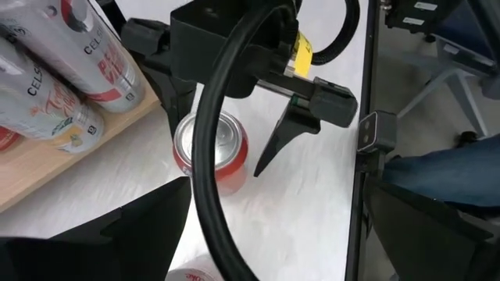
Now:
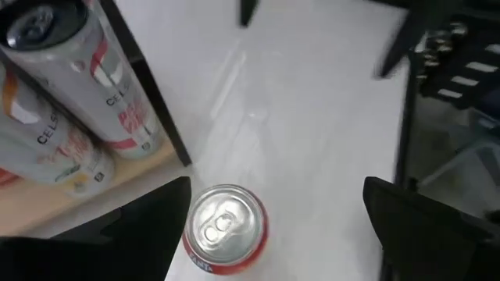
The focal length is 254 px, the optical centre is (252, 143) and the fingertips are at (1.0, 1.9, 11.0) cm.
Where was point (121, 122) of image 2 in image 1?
[102, 72]
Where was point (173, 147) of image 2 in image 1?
[156, 96]
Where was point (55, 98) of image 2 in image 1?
[33, 51]
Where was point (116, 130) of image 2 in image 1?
[98, 82]
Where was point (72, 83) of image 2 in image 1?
[46, 31]
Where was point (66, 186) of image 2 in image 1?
[63, 139]
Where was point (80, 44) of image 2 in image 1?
out of view
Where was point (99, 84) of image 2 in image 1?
[73, 31]
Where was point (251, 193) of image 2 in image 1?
[229, 113]
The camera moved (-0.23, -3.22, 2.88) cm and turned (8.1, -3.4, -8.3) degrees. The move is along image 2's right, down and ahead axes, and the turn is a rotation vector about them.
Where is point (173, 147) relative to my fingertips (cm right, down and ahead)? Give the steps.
Match in image 1: (156, 96)
Lens distortion: small
With the camera's turn undone = (156, 96) rotated by (-8.1, 3.4, 8.3) degrees = (179, 121)
Disparity in y = 121 - 147 = -26 px
Pixels from centre = 121 - 143 = -22 px
Depth = (focal length · move down - pixels from centre · move ahead) / disparity = (254 · (-3.22) - (-22) · 2.88) / (-26) = (-817.88 - (-63.36)) / (-26) = -754.52 / (-26) = 29.0 cm
Right of the camera = (x - centre x) · depth / focal length = (173 - 252) · 29.0 / 254 = -9.0 cm
Down from the camera = (y - centre y) · depth / focal length = (147 - 143) · 29.0 / 254 = 0.5 cm
Offset = (right, down, depth) - fingertips = (-9.0, 0.5, 29.0) - (1.0, 1.9, 11.0) = (-10.0, -1.4, 18.0) cm
Between the fingers? no
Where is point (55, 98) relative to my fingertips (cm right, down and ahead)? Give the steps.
Match in image 1: (33, 51)
Lens distortion: small
With the camera's turn undone = (33, 51) rotated by (-8.1, 3.4, 8.3) degrees = (79, 66)
Disparity in y = 66 - 98 = -32 px
Pixels from centre = 66 - 143 = -77 px
Depth = (focal length · move down - pixels from centre · move ahead) / disparity = (254 · (-3.22) - (-77) · 2.88) / (-32) = (-817.88 - (-221.76)) / (-32) = -596.12 / (-32) = 18.6 cm
Right of the camera ≈ -14.7 cm
Down from the camera ≈ -3.3 cm
Offset = (right, down, depth) - fingertips = (-14.7, -3.3, 18.6) - (1.0, 1.9, 11.0) = (-15.7, -5.2, 7.6) cm
Between the fingers? no
